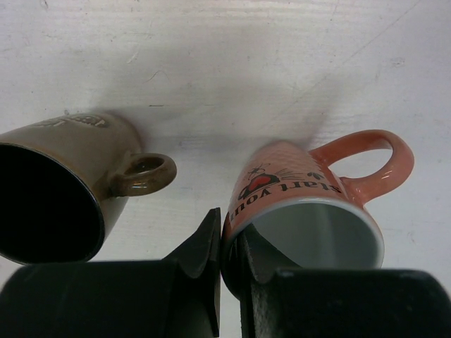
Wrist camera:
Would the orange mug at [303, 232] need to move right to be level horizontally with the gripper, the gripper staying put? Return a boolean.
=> False
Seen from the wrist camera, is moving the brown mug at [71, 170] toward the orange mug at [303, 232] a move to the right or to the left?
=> right
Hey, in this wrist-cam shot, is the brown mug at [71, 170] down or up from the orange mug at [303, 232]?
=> up
